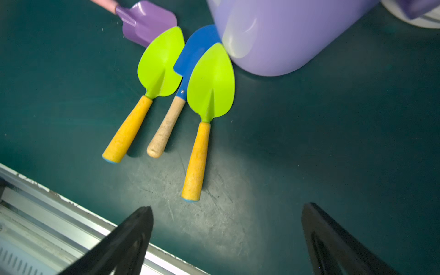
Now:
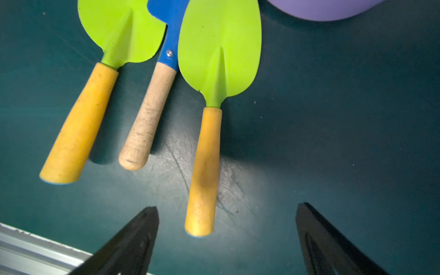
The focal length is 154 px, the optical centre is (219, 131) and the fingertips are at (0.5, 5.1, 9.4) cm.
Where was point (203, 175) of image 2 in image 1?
[195, 161]
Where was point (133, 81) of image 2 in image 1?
[160, 107]
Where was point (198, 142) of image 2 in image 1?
[194, 142]
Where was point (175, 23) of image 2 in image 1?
[187, 75]
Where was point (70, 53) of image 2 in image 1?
[127, 90]
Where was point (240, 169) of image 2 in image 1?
[221, 165]
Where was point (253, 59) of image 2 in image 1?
[230, 95]
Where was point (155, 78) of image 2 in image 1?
[173, 104]
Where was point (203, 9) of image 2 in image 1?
[202, 69]
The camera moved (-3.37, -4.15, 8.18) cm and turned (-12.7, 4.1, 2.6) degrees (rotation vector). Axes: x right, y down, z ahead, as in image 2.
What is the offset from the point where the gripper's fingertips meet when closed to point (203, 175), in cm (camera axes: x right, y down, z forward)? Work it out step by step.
In image 1: (195, 161)
Lens distortion: small
Corrected for the turn = (195, 161) rotated by (12.7, -4.1, -2.6) degrees = (185, 128)
Parallax in y = 128 - 175 = -47 px
Pixels from centre = 128 - 131 = -3 px
Depth = (focal length * move down - pixels from centre * move ahead) / parallax = (154 * (-4.15) - (-3) * 8.18) / (-47) = (-639.1 - (-24.54)) / (-47) = -614.56 / (-47) = 13.1 cm
Right of the camera: about -1.4 cm
Down from the camera: about 3.4 cm
Offset = (right, down, depth) - fingertips = (-1.4, 3.4, 13.1) - (0.5, 5.1, 9.4) = (-1.9, -1.7, 3.7) cm
Between the fingers? no
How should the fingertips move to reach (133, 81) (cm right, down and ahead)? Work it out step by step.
In image 1: (160, 107)
Lens distortion: small
Corrected for the turn = (160, 107) rotated by (12.7, -4.1, -2.6) degrees = (141, 72)
Parallax in y = 72 - 81 = -9 px, too small to triangulate
Estimated depth: about 15.0 cm
Right of the camera: about -8.4 cm
Down from the camera: about -4.5 cm
Offset = (right, down, depth) - fingertips = (-8.4, -4.5, 15.0) - (0.5, 5.1, 9.4) = (-8.9, -9.6, 5.6) cm
Between the fingers? no
